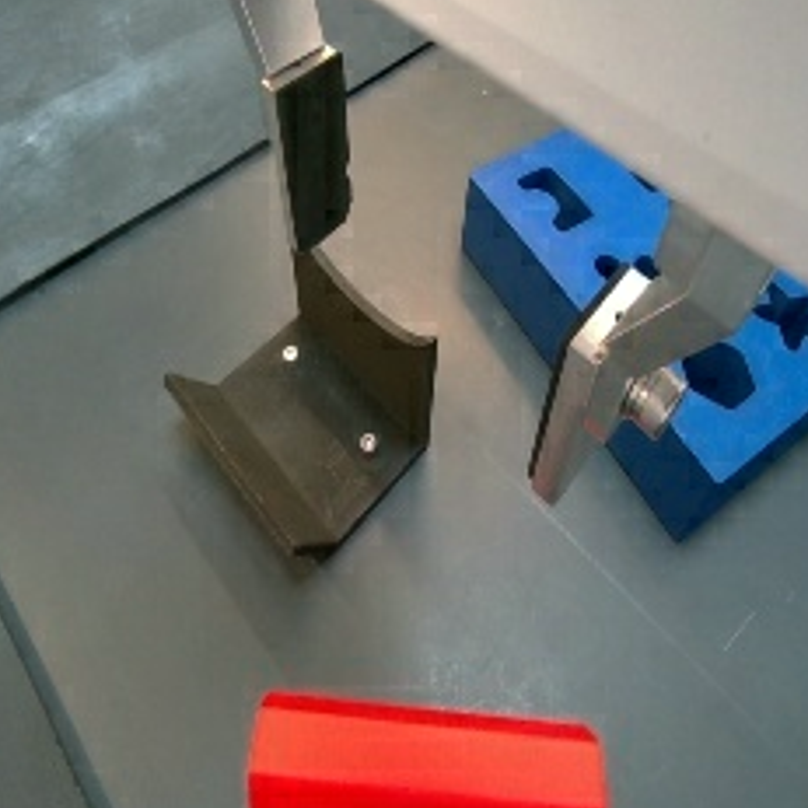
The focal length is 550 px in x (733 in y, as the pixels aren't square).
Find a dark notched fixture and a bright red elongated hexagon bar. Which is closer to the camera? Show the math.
Dark notched fixture: at (306, 421), depth: about 34.4 cm
Bright red elongated hexagon bar: at (428, 767), depth: about 22.9 cm
Comparison: 22.9 < 34.4
Answer: bright red elongated hexagon bar
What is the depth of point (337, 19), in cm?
51.6
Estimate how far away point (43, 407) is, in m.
0.352
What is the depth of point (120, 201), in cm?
42.2
